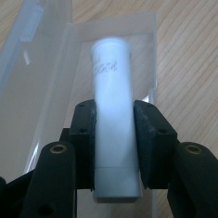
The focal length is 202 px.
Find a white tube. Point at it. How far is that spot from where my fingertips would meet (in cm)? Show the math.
Where the fingertips would meet: pixel (112, 124), depth ≈ 11.4 cm
White tube: pixel (112, 115), depth ≈ 9.5 cm
Ahead = object depth - fingertip depth = 9.5 - 11.4 = -1.9 cm
Right of the fingertips ≈ -0.2 cm
Down from the fingertips ≈ -0.6 cm
Distance = √(ahead² + right² + down²) = √((-1.9)² + (-0.2)² + (-0.6)²) = 2.0 cm
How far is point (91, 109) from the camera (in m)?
0.095
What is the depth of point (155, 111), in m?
0.089
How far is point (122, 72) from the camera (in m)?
0.107
